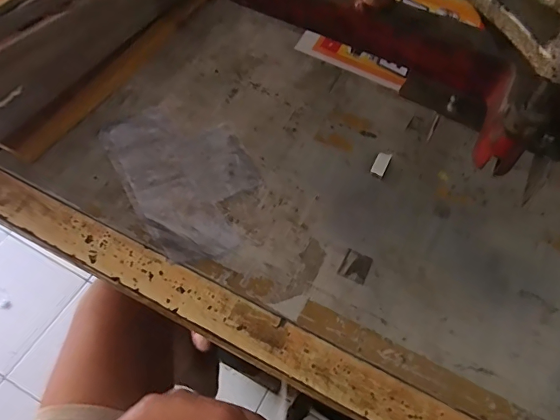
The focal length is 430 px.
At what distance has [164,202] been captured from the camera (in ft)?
1.21

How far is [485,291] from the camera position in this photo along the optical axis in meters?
0.34

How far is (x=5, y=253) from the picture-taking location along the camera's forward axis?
52.08 inches

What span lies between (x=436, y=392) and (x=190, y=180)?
26.0cm

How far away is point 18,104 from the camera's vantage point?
384 mm

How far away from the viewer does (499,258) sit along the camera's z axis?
36.3 centimetres

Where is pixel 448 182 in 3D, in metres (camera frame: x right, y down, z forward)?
(0.158, -0.026, 0.397)

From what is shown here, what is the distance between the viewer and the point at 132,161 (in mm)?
394

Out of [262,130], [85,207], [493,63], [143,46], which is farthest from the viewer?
[143,46]

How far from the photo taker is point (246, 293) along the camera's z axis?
33.7cm

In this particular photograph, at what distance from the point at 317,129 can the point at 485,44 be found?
17.2cm

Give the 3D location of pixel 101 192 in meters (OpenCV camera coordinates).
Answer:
(-0.153, -0.015, 0.377)

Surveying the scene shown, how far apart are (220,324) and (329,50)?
324mm

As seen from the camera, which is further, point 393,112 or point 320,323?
point 393,112

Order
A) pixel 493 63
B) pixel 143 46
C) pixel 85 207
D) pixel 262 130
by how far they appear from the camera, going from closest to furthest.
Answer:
pixel 493 63
pixel 85 207
pixel 262 130
pixel 143 46

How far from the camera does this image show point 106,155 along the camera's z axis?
0.40m

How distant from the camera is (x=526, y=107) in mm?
240

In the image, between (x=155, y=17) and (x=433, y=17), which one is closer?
(x=433, y=17)

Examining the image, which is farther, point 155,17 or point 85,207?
point 155,17

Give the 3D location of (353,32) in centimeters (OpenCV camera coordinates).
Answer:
(5.6, -13.5, 32.6)

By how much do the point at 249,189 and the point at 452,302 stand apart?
19.4 cm

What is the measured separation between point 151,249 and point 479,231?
282 mm

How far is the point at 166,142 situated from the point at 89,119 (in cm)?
7.9
